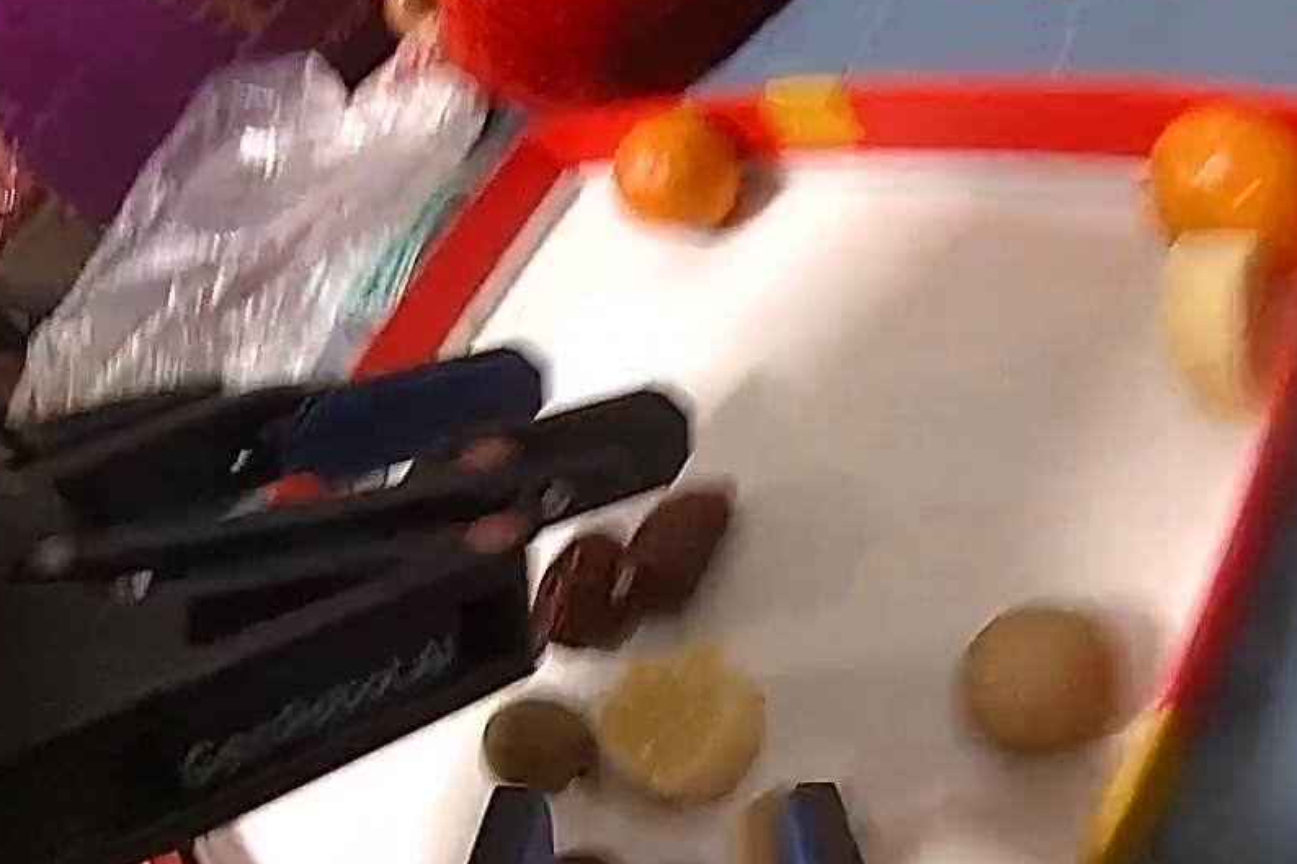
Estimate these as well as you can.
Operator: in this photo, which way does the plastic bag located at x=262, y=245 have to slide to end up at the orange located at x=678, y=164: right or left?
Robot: Right.
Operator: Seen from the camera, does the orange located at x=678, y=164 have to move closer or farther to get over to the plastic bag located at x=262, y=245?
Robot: Farther.
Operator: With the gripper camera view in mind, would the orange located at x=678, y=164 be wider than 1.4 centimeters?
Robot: Yes.
